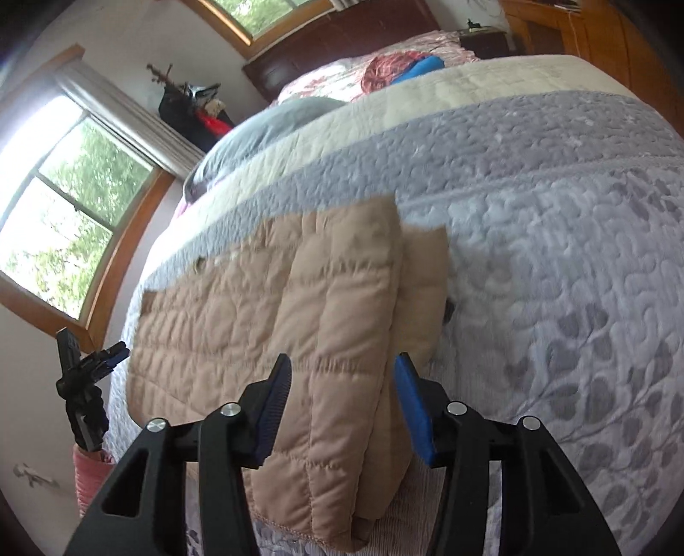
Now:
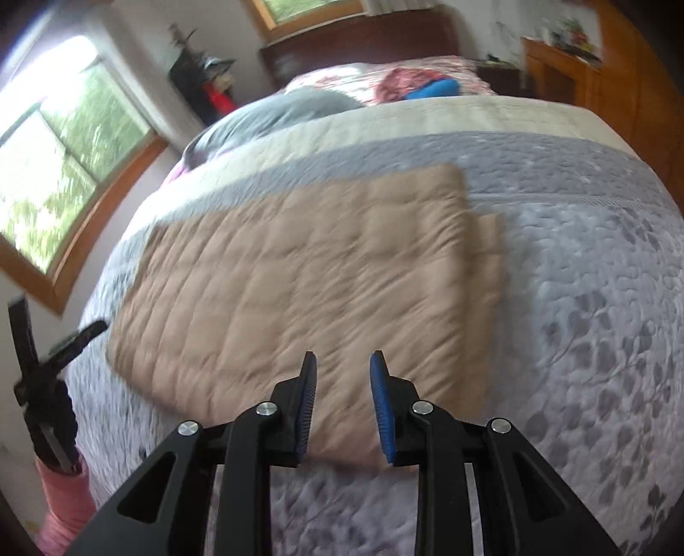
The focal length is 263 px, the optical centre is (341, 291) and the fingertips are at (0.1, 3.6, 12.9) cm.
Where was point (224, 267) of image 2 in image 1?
[208, 312]
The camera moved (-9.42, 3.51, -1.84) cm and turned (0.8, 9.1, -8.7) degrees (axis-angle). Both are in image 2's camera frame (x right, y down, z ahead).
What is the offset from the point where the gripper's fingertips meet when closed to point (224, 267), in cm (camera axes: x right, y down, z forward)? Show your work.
In image 1: (208, 312)
Lens distortion: too large to triangulate
Depth ≈ 27.6 cm
Right of the camera ≈ -13.3 cm
Down from the camera ≈ -2.8 cm
From the fingertips = (right, down, depth) - fingertips = (-13.3, -2.8, 27.6) - (0.1, 3.6, 12.9) = (-13.4, -6.4, 14.7) cm
Between the fingers? no
